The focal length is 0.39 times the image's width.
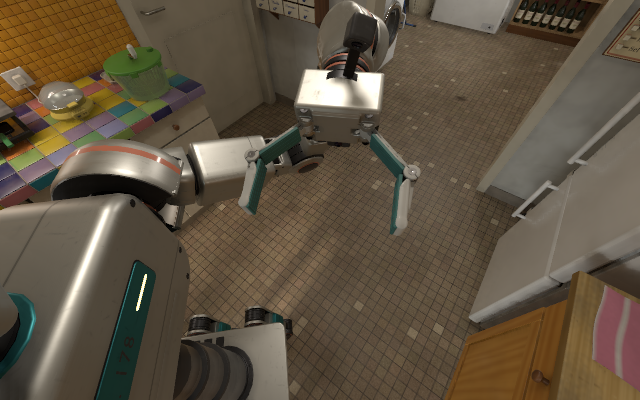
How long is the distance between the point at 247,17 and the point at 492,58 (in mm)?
2870

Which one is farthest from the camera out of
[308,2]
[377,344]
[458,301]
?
[308,2]

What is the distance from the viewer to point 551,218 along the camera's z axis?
3.721 feet

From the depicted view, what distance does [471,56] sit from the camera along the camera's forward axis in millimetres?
3201

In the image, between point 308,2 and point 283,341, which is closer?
point 283,341

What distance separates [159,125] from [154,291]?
118.8 cm

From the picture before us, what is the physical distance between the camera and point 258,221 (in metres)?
1.881

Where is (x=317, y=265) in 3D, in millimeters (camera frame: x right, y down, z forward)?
(-16, 418, 1676)

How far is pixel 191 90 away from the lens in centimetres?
132.9

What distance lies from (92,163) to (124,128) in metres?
0.965

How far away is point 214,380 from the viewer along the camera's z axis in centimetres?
63.7

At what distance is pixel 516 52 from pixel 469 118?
1.611 meters

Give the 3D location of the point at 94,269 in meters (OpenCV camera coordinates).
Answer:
(-0.255, 0.079, 0.296)

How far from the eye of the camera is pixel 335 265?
1.673m

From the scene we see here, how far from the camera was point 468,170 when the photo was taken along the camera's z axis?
6.950ft

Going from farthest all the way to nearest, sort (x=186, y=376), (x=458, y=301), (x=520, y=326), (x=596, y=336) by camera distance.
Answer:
(x=458, y=301), (x=520, y=326), (x=596, y=336), (x=186, y=376)

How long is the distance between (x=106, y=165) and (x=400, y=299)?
1.532 m

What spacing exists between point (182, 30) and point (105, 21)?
492 mm

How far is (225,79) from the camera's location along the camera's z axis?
2.236 meters

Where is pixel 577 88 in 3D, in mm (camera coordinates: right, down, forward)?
(1258, -545, 1281)

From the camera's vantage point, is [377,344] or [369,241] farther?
[369,241]

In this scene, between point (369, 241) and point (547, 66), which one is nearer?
point (369, 241)

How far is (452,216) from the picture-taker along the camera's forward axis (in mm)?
1867
